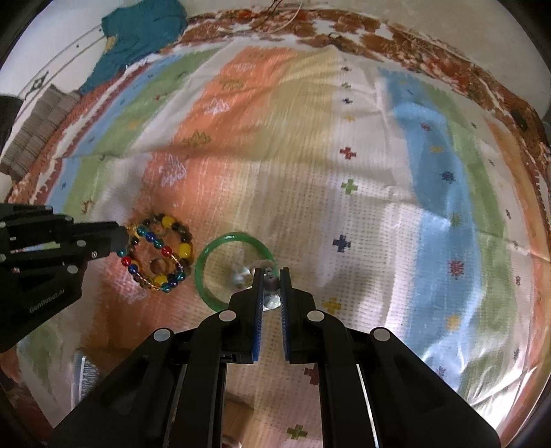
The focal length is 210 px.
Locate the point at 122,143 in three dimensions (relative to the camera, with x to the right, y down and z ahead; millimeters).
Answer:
(-243, -131, 255)

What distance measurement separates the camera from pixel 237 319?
7.5cm

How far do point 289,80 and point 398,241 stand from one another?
304mm

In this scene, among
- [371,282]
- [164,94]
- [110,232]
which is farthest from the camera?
[164,94]

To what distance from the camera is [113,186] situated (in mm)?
219

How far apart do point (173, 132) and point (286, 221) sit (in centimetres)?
21.2

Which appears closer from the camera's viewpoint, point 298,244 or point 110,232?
point 110,232

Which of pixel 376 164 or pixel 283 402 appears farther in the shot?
pixel 376 164

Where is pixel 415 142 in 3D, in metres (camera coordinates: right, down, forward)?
(0.200, -0.119, 0.237)

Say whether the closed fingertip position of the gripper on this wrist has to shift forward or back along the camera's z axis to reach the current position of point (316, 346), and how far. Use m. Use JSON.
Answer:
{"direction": "back", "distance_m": 0.062}

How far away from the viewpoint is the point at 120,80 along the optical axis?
0.389 m

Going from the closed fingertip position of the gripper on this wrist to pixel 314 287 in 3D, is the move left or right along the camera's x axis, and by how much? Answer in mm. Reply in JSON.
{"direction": "right", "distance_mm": 33}

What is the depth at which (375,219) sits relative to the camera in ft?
0.610

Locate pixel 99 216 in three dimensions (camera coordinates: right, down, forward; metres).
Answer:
(-0.223, -0.011, 0.201)

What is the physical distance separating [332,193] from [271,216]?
0.210 ft

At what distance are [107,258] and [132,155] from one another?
13.9 cm

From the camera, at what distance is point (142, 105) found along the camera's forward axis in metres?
0.298

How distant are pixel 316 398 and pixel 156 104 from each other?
46.3 centimetres

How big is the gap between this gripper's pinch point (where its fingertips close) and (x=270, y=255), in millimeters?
56

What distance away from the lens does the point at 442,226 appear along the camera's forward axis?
0.596ft

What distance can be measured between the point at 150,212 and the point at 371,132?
0.289 meters

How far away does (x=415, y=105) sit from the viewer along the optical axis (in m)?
0.276

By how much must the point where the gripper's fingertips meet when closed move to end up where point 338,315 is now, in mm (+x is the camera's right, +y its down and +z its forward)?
(51, 37, 28)

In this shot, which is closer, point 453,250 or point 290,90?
point 453,250

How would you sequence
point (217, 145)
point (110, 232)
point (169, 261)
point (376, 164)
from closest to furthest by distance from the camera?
point (110, 232) → point (169, 261) → point (376, 164) → point (217, 145)

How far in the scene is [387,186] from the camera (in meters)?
0.195

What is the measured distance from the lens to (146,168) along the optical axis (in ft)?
0.726
